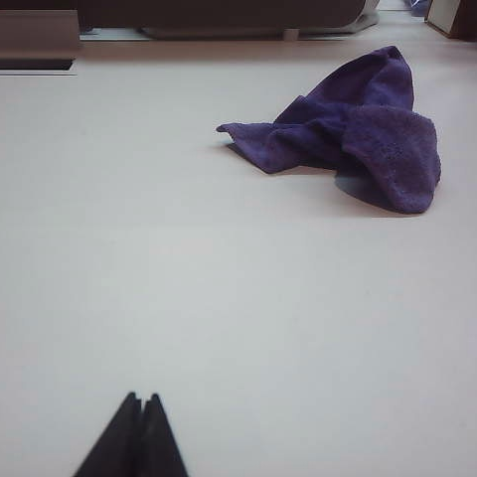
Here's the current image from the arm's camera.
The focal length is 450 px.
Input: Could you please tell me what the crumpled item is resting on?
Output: It is resting on a plain white surface that looks like a tabletop.
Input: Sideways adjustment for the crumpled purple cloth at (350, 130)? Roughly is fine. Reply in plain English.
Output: 13 cm right, more or less.
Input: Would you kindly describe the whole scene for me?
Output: A crumpled purple cloth lies on a mostly empty white surface, towards the upper right of the view. The dark tips of a gripper show at the bottom left, and some dark and grey objects are partly visible along the back edge.
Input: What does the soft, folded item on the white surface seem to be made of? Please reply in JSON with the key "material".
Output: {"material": "fabric"}
